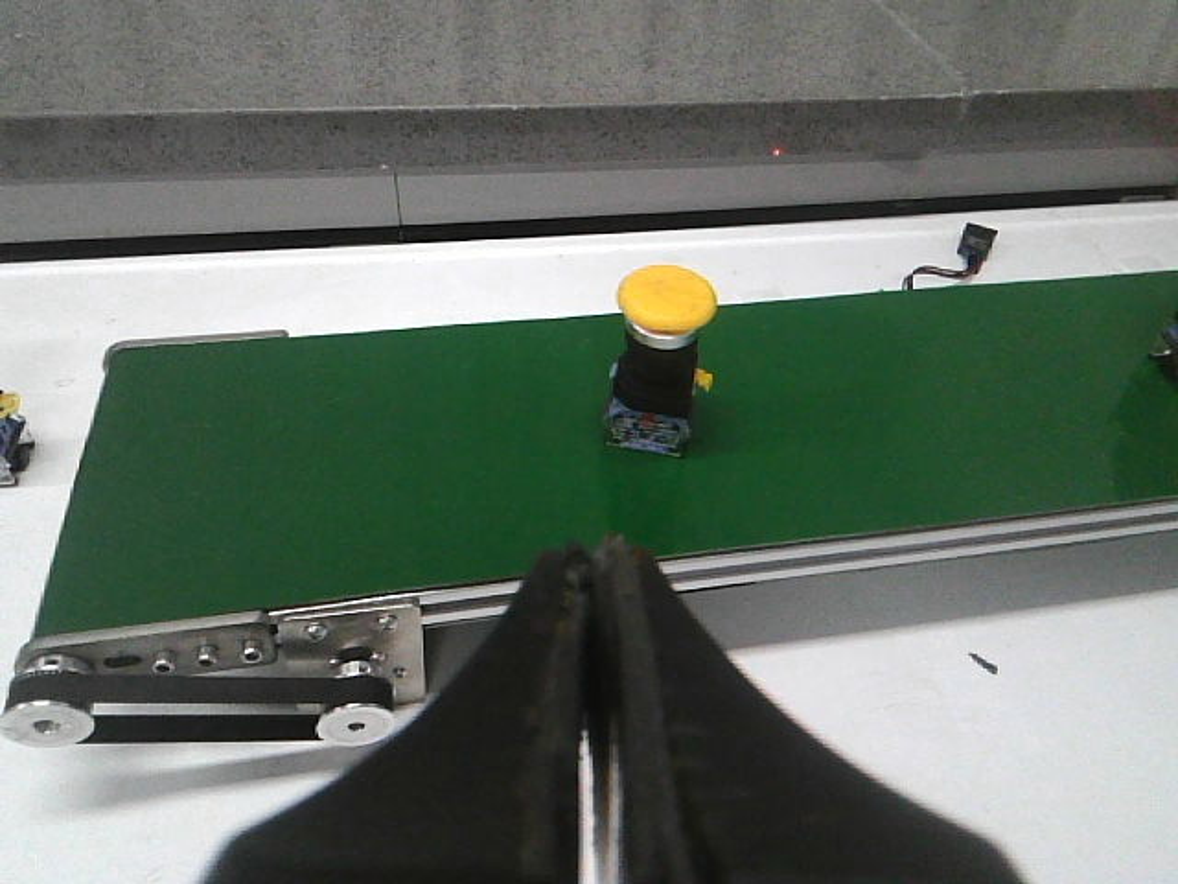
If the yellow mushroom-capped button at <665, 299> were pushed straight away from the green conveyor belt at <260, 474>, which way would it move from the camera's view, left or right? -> right
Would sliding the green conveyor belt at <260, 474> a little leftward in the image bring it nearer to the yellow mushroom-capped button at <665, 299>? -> no
